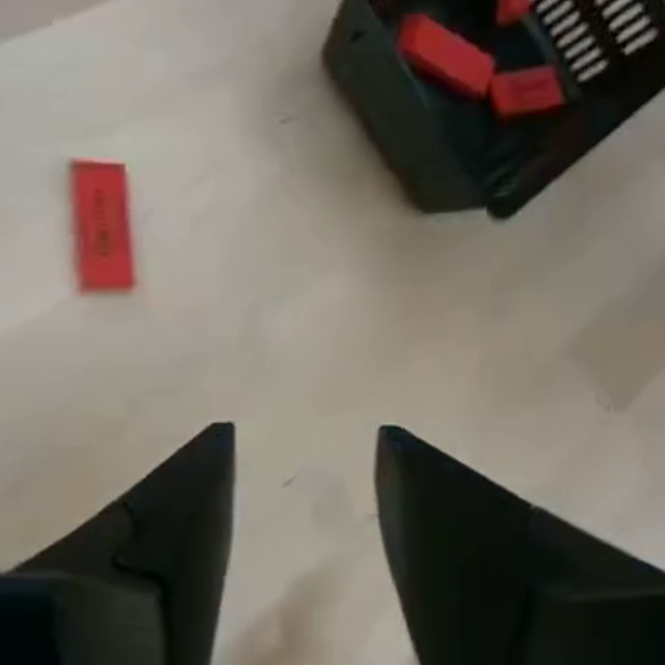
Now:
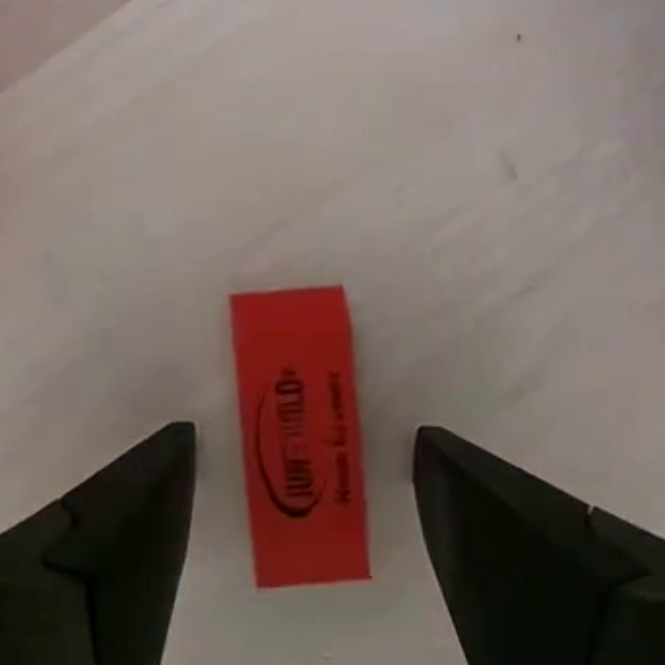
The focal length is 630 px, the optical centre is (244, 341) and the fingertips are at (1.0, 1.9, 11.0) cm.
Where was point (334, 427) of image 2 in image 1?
[118, 218]
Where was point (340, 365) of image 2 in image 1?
[121, 192]
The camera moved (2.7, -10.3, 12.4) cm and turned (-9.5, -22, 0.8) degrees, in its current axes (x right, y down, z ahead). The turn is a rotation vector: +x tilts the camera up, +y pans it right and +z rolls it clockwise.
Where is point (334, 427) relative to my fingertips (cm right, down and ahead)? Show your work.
Match in image 1: (118, 218)
Lens distortion: small
Without the rotation = (118, 218) rotated by (9.5, 22, -0.8) degrees = (361, 104)
Disparity in y = 104 - 427 = -323 px
Pixels from centre = 104 - 341 = -237 px
Depth = (focal length * move down - pixels from centre * move ahead) / disparity = (630 * (-10.3) - (-237) * 12.4) / (-323) = (-6489 - (-2938.8)) / (-323) = -3550.2 / (-323) = 11.0 cm
Right of the camera = (x - centre x) * depth / focal length = (334 - 244) * 11.0 / 630 = 1.6 cm
Down from the camera = (y - centre y) * depth / focal length = (427 - 341) * 11.0 / 630 = 1.5 cm
From the fingertips = (right, down, depth) - fingertips = (1.6, 1.5, 11.0) - (1.0, 1.9, 11.0) = (0.6, -0.4, 0.0) cm
If I closed now, would that point be between the fingertips? yes
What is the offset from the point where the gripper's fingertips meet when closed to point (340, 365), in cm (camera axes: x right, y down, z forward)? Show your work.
Match in image 1: (121, 192)
Lens distortion: small
Without the rotation = (121, 192) rotated by (9.5, 22, -0.8) degrees = (363, 75)
Disparity in y = 75 - 365 = -290 px
Pixels from centre = 75 - 341 = -266 px
Depth = (focal length * move down - pixels from centre * move ahead) / disparity = (630 * (-10.3) - (-266) * 12.4) / (-290) = (-6489 - (-3298.4)) / (-290) = -3190.6 / (-290) = 11.0 cm
Right of the camera = (x - centre x) * depth / focal length = (340 - 244) * 11.0 / 630 = 1.7 cm
Down from the camera = (y - centre y) * depth / focal length = (365 - 341) * 11.0 / 630 = 0.4 cm
From the fingertips = (right, down, depth) - fingertips = (1.7, 0.4, 11.0) - (1.0, 1.9, 11.0) = (0.7, -1.5, 0.0) cm
If I closed now, would that point be between the fingertips? maybe
